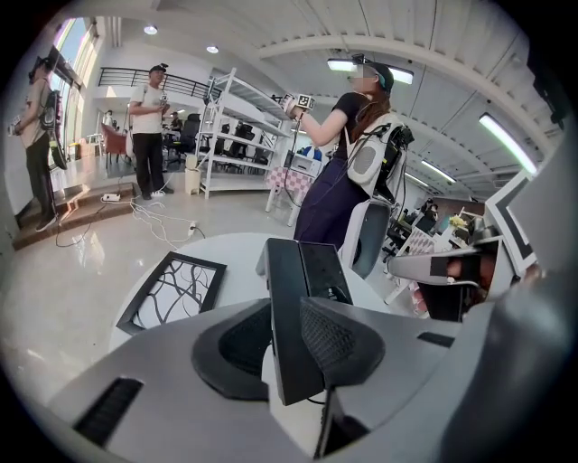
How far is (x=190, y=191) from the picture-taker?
193.2 centimetres

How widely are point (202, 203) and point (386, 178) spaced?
2.129 meters

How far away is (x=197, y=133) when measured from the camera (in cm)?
211.8

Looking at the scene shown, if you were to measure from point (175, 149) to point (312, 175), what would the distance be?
8.852 feet

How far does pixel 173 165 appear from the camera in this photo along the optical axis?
6.792 feet

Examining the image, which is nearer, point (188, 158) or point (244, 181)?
point (188, 158)

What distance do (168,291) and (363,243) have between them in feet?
2.705

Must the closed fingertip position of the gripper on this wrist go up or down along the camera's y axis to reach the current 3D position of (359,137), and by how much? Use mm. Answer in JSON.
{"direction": "up", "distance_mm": 470}

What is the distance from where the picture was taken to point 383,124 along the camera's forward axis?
39.5 centimetres

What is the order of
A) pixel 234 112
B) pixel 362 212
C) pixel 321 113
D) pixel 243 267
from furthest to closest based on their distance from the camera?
pixel 321 113
pixel 234 112
pixel 362 212
pixel 243 267

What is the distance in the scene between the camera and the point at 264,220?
2.011 metres

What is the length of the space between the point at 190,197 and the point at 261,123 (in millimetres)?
1785

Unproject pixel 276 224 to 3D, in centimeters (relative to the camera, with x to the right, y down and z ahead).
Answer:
(-10.5, -13.0, 201.7)

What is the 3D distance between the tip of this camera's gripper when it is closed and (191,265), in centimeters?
19.9

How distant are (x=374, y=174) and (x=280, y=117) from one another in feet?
10.845

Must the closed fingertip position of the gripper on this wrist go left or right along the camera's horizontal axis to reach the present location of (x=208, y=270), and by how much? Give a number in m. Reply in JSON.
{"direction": "left", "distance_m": 0.140}

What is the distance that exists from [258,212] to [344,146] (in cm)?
174.5

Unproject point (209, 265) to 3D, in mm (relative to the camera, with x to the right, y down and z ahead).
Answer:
(-133, 57, 222)

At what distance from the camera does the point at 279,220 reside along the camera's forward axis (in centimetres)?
218.5

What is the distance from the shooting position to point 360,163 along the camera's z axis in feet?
1.563

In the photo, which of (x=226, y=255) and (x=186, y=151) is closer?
(x=226, y=255)

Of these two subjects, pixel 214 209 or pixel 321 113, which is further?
pixel 321 113

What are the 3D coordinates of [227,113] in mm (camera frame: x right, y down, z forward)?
(-939, -1993, 1731)

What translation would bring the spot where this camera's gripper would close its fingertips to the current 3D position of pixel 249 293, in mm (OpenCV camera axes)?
(-68, 52, 114)

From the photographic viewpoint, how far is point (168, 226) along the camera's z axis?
1.180 metres

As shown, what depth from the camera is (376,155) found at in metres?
0.420

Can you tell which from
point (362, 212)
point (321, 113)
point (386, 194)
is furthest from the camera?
point (321, 113)
